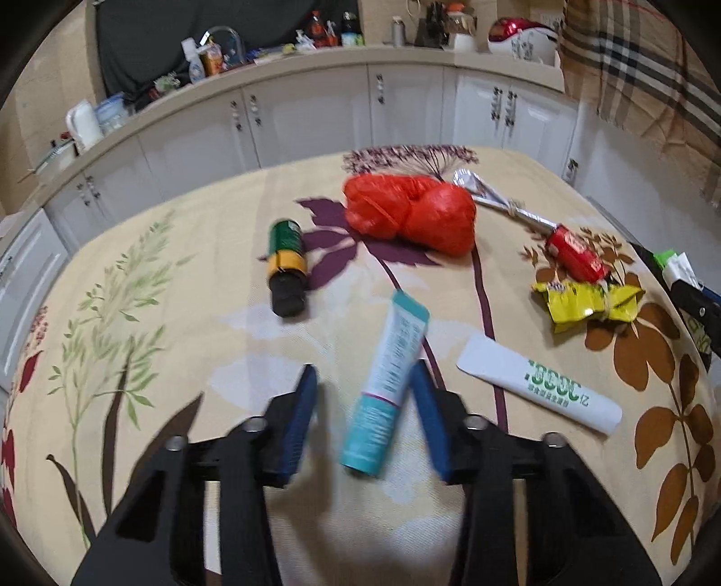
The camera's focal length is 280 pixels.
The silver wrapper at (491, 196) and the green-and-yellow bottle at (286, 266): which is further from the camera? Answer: the silver wrapper
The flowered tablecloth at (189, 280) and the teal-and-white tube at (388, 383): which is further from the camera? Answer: the flowered tablecloth
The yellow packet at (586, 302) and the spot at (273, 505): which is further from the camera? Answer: the yellow packet at (586, 302)
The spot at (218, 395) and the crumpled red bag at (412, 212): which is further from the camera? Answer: the crumpled red bag at (412, 212)
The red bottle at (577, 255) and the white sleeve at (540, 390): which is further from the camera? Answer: the red bottle
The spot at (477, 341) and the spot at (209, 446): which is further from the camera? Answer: the spot at (477, 341)
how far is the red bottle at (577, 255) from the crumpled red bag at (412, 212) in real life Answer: ~11.9 centimeters
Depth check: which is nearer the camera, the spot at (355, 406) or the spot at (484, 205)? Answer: the spot at (355, 406)
